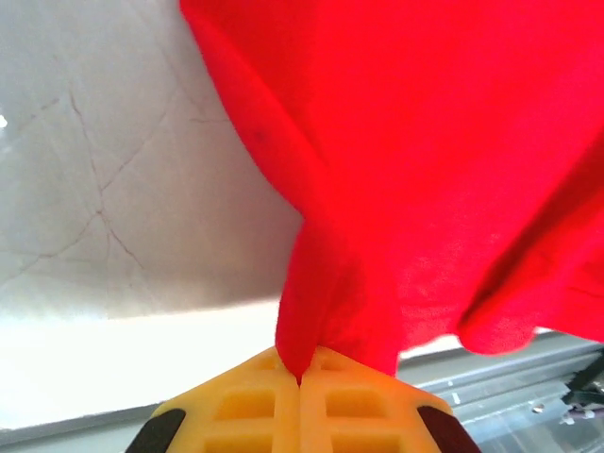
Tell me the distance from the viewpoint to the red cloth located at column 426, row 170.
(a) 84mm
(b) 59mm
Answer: a
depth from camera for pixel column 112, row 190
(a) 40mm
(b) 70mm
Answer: b
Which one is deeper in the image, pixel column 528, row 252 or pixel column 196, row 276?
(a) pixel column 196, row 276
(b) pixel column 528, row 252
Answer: b
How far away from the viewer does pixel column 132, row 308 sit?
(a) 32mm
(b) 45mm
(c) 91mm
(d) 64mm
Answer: c
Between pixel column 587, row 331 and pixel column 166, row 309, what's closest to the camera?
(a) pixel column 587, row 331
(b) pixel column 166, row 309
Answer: b
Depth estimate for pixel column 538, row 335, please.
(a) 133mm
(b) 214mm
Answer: b
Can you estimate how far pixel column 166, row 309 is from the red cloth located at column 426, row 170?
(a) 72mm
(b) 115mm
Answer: a
